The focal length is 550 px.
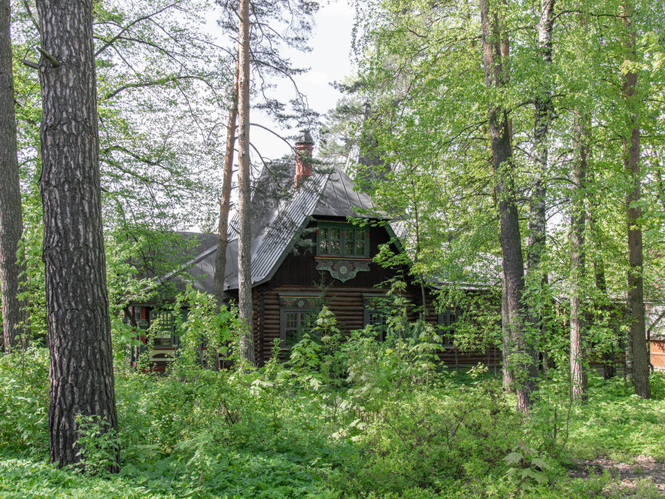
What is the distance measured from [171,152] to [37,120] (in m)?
3.38

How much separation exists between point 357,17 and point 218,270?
24.5 ft

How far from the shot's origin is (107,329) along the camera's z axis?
17.1 feet

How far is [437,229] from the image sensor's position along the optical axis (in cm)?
1507

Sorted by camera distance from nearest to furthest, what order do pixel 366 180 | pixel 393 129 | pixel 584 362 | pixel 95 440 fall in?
pixel 95 440 → pixel 584 362 → pixel 393 129 → pixel 366 180

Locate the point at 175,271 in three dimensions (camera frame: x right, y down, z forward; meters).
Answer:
(-4.59, 0.64, 15.93)

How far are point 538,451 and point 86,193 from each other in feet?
16.7

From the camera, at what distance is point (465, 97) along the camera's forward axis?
33.6 ft

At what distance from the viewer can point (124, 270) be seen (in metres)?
9.75

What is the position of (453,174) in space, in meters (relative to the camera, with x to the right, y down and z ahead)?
(3.14, -1.95, 14.44)

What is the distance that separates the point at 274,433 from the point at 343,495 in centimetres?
141

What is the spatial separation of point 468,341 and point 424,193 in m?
5.62

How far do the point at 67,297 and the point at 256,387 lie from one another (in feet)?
7.99

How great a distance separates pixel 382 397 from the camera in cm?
681

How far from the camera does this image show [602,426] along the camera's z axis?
990 centimetres

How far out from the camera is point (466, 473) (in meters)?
5.38

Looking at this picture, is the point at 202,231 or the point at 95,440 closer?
the point at 95,440

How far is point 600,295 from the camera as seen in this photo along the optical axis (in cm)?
1025

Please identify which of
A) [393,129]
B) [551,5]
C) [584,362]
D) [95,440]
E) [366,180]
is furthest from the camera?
[366,180]

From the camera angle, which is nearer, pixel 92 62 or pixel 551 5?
pixel 92 62

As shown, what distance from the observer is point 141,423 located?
588 centimetres

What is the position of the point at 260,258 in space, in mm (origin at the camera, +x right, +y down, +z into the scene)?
(-2470, 306, 18762)

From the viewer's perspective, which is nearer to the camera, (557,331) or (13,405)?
(13,405)
